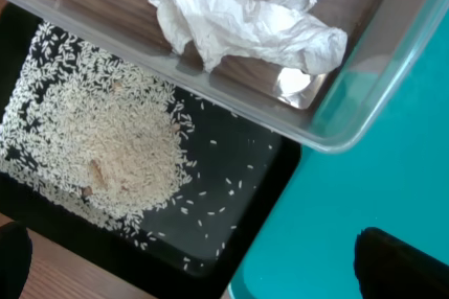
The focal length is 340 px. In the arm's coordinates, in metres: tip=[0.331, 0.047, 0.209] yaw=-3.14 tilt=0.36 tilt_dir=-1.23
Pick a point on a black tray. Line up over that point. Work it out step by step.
Black tray: at (189, 288)
Where the gripper would land: (223, 130)
Error right in the picture ~ -0.028 m
Error up in the picture ~ -0.150 m
Picture right, in the arm's axes = (cos(yaw), sin(yaw)) = (cos(-3.14), sin(-3.14)) = (-1.000, -0.002)
Picture up, in the arm's axes = (-sin(yaw), cos(yaw)) = (0.002, -1.000)
Move = error right * picture right + error up * picture up = -0.028 * (-1.000, -0.002) + (-0.150) * (0.002, -1.000) = (0.028, 0.150) m
Target = tip + move = (0.331, 0.047) + (0.028, 0.150) = (0.359, 0.197) m
Distance to move = sqrt(0.028**2 + 0.150**2) = 0.153 m
Lined up before the move (within 0.02 m)? 0.153 >= 0.02, so no
